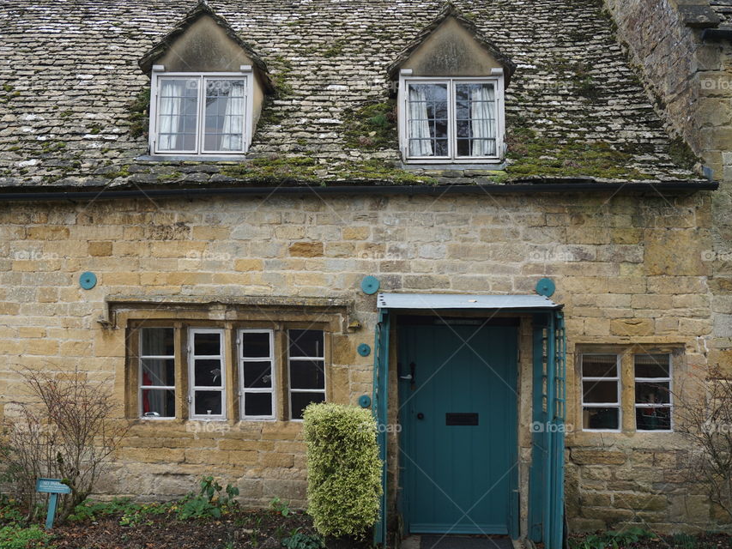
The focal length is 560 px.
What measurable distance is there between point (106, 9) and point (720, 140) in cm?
1049

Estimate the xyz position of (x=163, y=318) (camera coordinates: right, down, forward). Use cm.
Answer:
(-253, 55, 704)

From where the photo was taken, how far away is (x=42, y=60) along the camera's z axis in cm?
907

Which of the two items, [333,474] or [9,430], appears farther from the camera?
[9,430]

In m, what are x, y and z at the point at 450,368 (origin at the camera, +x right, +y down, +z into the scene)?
(1.05, 1.17, 7.01)

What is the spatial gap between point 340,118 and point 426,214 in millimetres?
2006

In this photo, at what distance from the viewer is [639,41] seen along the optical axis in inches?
325

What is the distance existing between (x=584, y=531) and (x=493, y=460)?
4.23ft

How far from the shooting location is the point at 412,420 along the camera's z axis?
23.0 ft

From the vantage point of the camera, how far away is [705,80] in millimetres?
6791

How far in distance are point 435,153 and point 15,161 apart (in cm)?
544

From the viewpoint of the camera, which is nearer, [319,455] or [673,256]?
[319,455]

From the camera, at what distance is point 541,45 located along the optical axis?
9172 millimetres

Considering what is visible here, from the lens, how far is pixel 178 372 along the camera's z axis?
706cm

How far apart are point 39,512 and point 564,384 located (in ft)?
20.1

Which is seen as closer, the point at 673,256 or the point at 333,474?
the point at 333,474

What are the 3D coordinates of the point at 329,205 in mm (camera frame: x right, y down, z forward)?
(-456, -854, 6959)

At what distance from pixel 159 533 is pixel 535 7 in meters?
10.2

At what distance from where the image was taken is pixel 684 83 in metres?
7.04

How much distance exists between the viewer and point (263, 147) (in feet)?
24.2

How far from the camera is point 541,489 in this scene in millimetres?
6511
